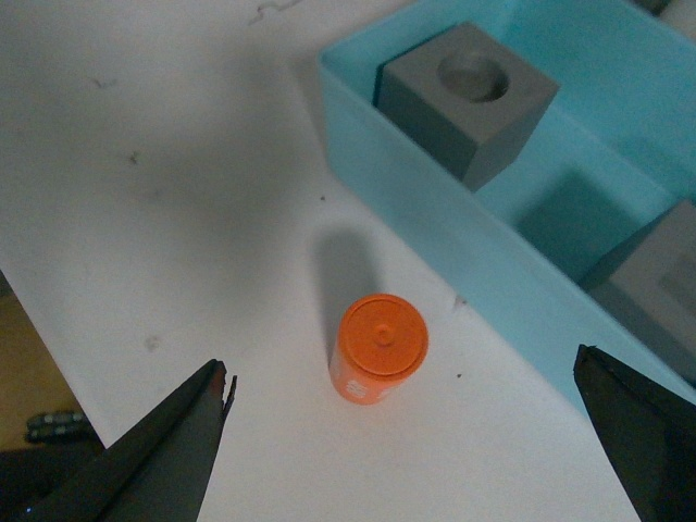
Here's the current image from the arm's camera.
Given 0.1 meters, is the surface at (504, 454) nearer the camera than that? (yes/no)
no

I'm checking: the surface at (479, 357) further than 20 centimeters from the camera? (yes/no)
yes

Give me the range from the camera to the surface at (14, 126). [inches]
13.8

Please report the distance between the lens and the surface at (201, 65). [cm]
39.6

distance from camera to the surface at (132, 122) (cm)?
36.1

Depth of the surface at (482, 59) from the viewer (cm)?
29.9

